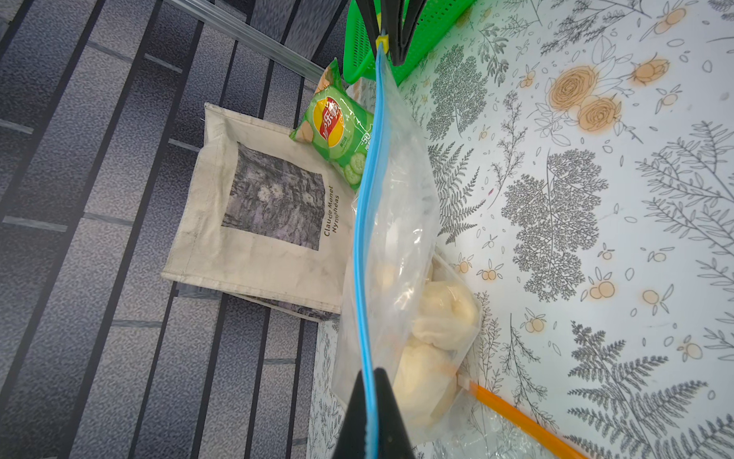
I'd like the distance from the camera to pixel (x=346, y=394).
I'd estimate 15.0cm.
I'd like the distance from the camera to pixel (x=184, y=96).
I'd estimate 62.6cm.
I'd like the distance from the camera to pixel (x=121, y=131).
I'd estimate 54.5cm.
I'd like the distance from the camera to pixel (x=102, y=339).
I'd estimate 46.1cm.
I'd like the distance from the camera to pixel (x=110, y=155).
I'd estimate 52.8cm.
